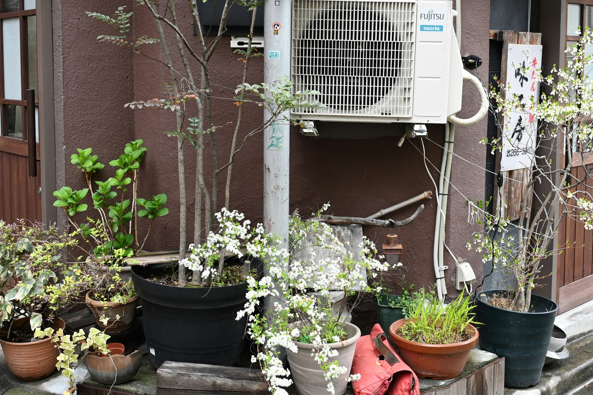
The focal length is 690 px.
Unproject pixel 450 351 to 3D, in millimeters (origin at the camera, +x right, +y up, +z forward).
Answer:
(901, -896, 4158)

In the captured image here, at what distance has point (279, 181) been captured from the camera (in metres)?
4.03

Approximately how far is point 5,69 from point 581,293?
5211mm

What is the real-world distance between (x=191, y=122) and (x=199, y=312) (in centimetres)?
109

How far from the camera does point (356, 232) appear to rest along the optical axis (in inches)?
188

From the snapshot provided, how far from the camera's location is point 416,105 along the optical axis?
164 inches

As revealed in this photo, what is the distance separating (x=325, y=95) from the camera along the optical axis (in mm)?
4203

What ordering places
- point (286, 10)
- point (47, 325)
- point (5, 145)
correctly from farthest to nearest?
point (5, 145)
point (47, 325)
point (286, 10)

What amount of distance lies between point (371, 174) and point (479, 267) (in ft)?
3.58

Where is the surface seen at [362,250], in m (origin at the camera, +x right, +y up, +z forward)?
(0.39, -0.31, 4.18)

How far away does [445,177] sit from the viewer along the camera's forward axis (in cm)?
472

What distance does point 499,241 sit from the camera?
5002 millimetres

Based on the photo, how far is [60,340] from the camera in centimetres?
423

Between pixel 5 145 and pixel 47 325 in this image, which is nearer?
pixel 47 325

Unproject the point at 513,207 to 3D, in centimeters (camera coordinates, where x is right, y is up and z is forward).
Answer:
(165, -7, 529)

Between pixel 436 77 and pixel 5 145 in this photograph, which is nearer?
pixel 436 77

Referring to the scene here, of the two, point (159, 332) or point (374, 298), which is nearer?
point (159, 332)

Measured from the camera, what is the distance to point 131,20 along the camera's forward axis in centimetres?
475

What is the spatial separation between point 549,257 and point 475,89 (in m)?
1.70

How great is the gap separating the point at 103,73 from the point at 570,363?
3940mm

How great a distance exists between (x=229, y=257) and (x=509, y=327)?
1.86m

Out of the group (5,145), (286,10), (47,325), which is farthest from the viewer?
(5,145)

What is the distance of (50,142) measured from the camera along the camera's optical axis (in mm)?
4893
